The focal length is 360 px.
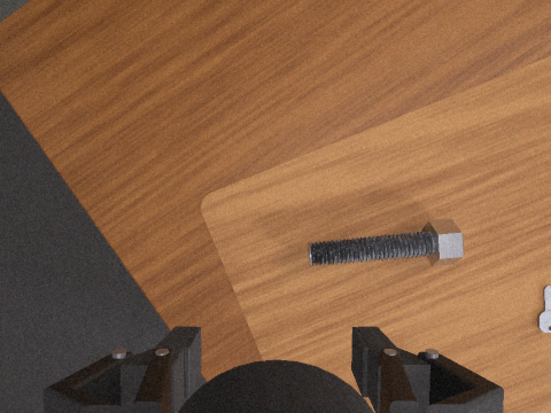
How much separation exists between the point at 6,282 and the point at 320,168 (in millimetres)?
1382

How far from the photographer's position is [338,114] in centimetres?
29.0

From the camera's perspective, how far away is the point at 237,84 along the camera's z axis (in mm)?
291

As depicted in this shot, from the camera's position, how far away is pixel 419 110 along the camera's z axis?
0.946 ft

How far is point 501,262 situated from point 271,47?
255 millimetres

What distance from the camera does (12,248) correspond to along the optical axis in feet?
4.096

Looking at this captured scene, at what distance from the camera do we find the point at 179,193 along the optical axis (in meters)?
0.296

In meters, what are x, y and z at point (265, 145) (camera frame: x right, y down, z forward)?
(-0.008, -0.049, 0.293)

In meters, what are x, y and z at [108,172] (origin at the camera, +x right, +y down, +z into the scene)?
(-0.134, -0.027, 0.296)

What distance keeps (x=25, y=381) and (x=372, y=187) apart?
1.490 metres

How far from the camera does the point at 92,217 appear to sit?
11.76 inches

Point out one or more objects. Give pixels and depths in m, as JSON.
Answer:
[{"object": "key", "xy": [549, 313], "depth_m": 0.292}, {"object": "bolt", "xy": [429, 243], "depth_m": 0.270}]

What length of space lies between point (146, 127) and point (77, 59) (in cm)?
7.6

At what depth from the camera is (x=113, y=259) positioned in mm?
1244

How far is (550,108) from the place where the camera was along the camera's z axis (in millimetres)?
286
